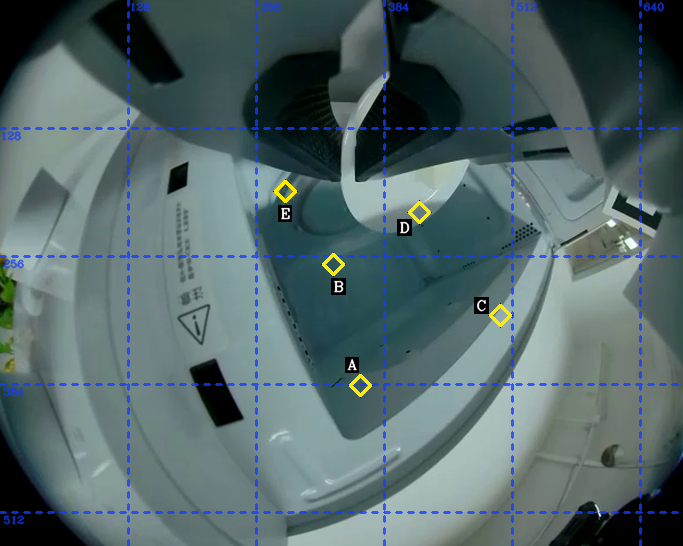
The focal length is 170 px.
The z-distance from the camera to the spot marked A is 0.08 metres.
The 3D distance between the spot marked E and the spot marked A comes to 0.18 metres.
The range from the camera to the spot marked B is 0.35 metres.
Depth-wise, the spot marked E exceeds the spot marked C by 0.09 metres.
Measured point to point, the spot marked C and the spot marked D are 0.11 metres apart.
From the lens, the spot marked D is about 0.15 metres away.
